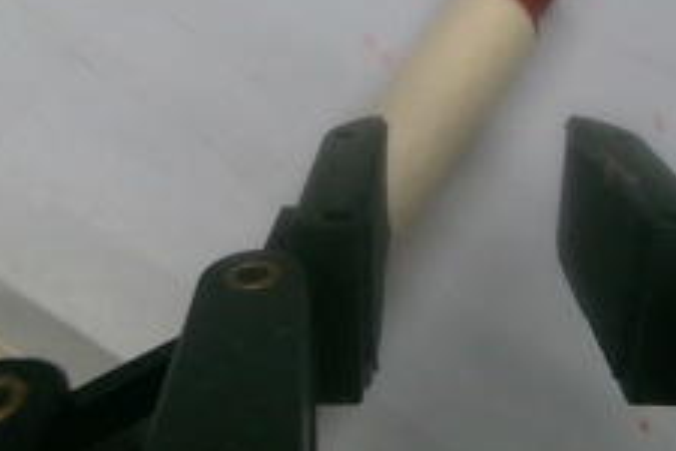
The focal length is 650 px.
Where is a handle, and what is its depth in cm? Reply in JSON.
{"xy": [458, 88], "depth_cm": 14.5}
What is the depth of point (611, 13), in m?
0.179
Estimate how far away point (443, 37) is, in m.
0.150
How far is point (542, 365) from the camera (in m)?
0.135
